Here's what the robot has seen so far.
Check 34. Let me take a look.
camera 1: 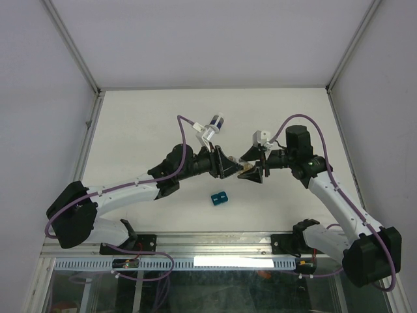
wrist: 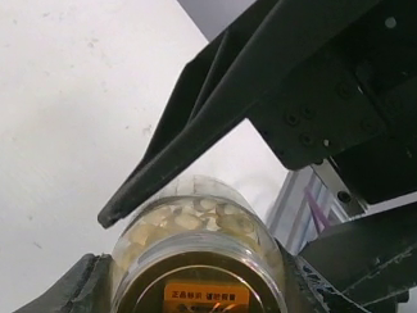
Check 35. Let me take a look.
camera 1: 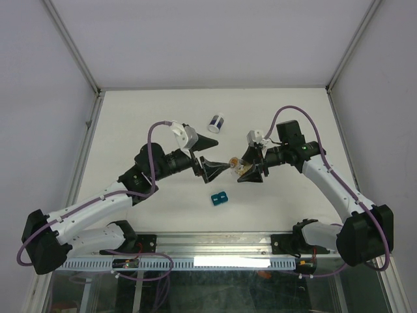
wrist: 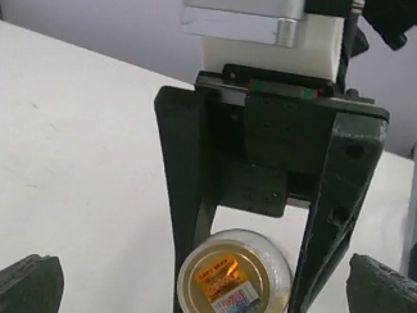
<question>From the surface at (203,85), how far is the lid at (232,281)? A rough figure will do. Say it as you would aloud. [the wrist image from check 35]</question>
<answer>Nine centimetres.</answer>
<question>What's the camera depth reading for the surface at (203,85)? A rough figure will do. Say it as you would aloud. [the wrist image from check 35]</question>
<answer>Twenty-three centimetres.</answer>
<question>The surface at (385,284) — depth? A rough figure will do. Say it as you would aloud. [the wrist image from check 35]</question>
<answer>Eleven centimetres.</answer>
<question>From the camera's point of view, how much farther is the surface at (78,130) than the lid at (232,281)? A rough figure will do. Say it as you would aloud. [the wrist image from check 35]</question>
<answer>Forty-five centimetres.</answer>
